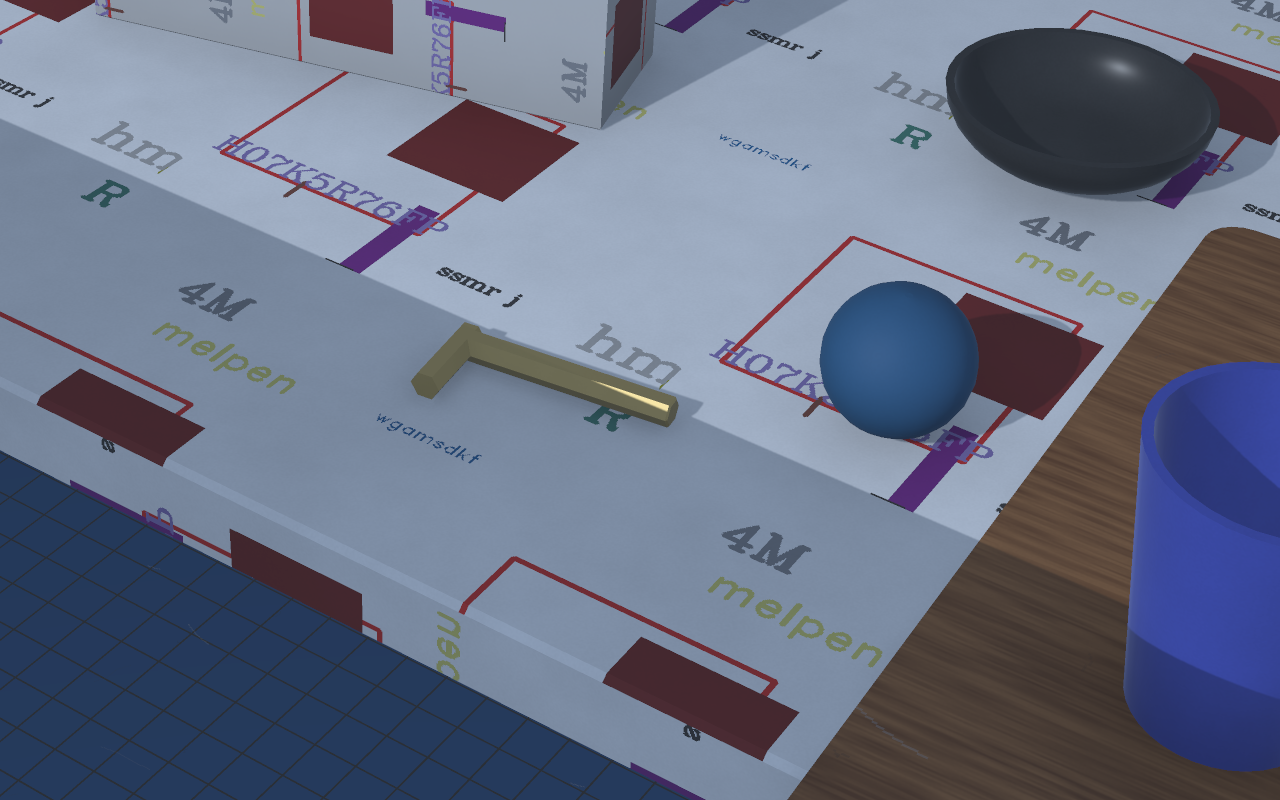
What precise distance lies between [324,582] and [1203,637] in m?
0.238

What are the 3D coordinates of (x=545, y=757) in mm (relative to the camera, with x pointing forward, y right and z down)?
(1415, -56, 213)

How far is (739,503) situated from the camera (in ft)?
2.191

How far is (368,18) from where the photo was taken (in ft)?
2.710

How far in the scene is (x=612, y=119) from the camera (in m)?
0.828

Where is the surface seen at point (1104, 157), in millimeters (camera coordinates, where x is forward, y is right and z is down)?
(820, 160, -84)

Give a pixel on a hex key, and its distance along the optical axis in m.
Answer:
[542, 375], 0.701 m

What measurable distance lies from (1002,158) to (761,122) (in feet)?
0.298

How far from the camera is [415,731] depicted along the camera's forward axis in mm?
1425

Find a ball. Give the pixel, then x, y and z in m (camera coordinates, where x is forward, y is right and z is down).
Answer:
[899,360], at (0.664, 0.073, -0.011)

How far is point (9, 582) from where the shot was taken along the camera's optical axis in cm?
150.7

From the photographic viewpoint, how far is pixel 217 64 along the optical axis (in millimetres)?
842

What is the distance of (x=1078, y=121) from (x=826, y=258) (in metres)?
0.129

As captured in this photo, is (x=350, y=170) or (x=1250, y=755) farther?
(x=350, y=170)

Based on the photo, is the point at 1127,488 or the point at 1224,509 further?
the point at 1127,488

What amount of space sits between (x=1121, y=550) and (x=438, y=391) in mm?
201

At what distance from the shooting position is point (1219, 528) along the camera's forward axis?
1.783 feet

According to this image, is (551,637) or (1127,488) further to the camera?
(1127,488)

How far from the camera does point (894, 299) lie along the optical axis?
672mm
